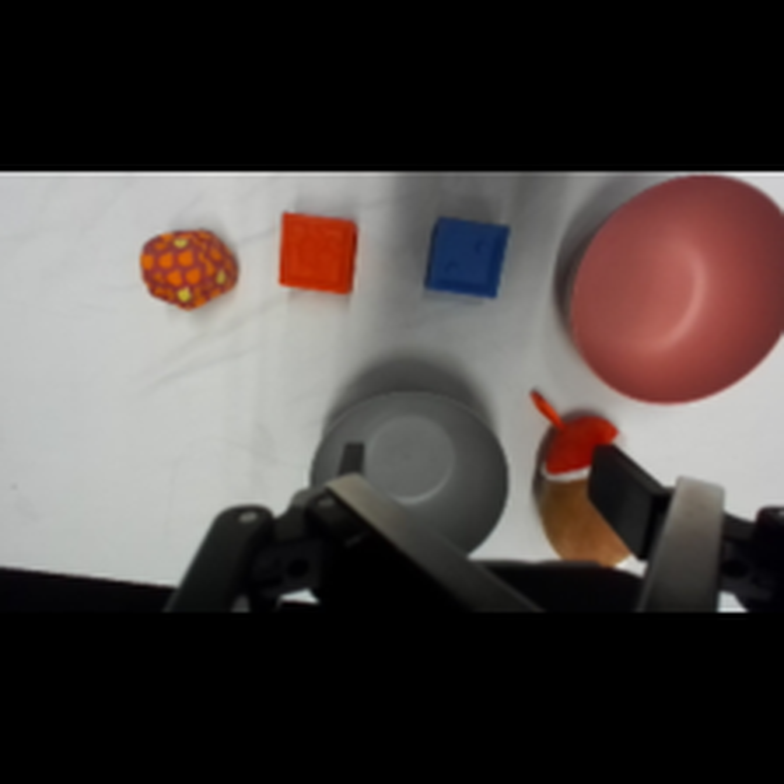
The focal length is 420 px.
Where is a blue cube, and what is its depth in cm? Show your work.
Location: (467, 257)
Endpoints: (428, 251), (501, 263)
Span in pixels = √((501 - 428)² + (263 - 251)²) = 74 px
True span ≈ 5.9 cm
Distance from the camera = focal length · true span / span in pixels = 420 · 5.9 / 74 = 33.5 cm
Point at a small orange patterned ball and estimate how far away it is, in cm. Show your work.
Location: (190, 267)
Endpoints: (189, 232), (189, 309)
Span in pixels = 309 - 232 = 77 px
True span ≈ 6.0 cm
Distance from the camera = focal length · true span / span in pixels = 420 · 6.0 / 77 = 32.7 cm
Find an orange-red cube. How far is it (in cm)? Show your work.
Location: (320, 253)
Endpoints: (281, 253), (355, 253)
Span in pixels = 355 - 281 = 74 px
True span ≈ 5.8 cm
Distance from the camera = focal length · true span / span in pixels = 420 · 5.8 / 74 = 32.9 cm
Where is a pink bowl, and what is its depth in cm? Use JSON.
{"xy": [673, 288], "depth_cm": 38.6}
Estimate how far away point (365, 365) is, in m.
0.408
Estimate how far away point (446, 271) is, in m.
0.340
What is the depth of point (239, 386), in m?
0.413
